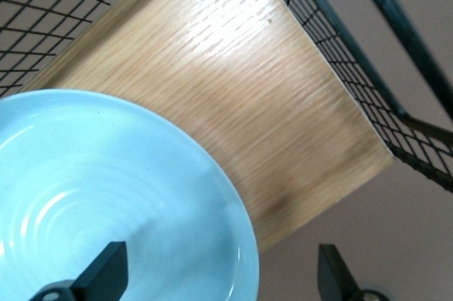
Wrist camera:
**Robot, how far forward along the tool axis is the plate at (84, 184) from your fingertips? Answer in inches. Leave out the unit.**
0.5

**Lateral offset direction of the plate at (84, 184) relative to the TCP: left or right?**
left

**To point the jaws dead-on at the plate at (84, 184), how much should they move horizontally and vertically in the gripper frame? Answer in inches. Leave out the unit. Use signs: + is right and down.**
-3.0, -1.2

